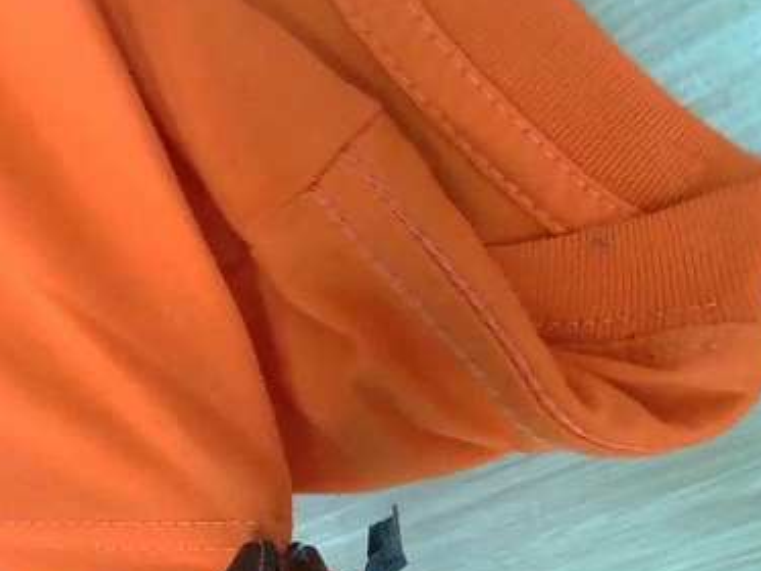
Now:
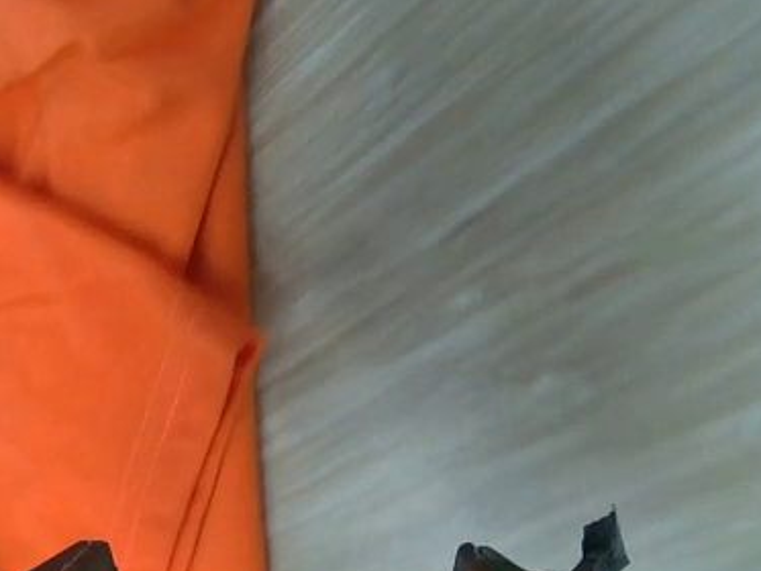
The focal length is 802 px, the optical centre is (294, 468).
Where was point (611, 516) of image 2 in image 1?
moved
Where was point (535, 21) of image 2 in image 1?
out of view
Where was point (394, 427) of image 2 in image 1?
out of view
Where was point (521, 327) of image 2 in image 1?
out of view
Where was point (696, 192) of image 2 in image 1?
out of view
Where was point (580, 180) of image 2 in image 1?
out of view
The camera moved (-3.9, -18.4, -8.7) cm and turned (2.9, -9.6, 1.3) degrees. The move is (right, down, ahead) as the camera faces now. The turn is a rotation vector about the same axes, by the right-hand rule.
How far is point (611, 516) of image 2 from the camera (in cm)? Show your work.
Match in image 1: it moved, so can't triangulate
Depth by eye ≈ 16.9 cm
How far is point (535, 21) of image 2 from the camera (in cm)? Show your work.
Match in image 1: out of view, so can't triangulate
Depth by eye ≈ 14.1 cm
